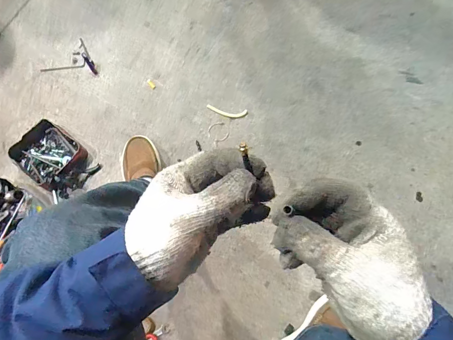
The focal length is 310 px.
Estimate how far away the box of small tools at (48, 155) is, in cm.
87.4
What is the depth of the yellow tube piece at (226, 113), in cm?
92.6
